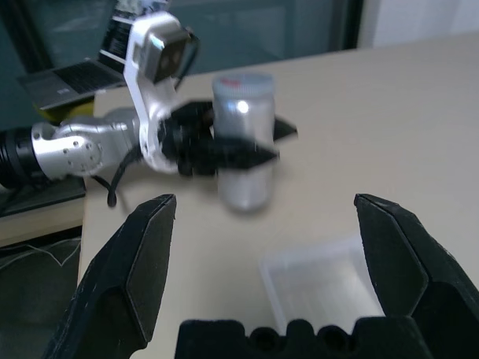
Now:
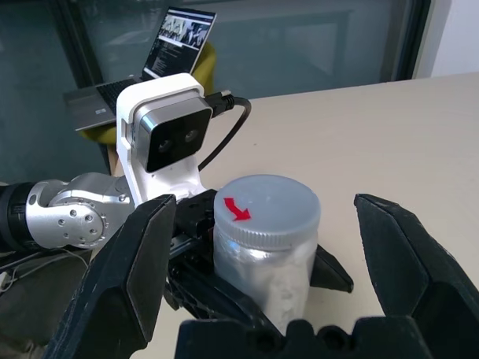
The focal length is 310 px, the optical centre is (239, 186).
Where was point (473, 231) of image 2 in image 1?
[401, 158]
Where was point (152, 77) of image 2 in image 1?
[111, 58]
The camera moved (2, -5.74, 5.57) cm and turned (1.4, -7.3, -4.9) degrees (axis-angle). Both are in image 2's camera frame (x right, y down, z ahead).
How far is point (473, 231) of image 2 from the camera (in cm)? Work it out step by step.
Same point in image 1: (401, 158)
Lens distortion: too large to triangulate
Depth by eye ~ 33.8 cm
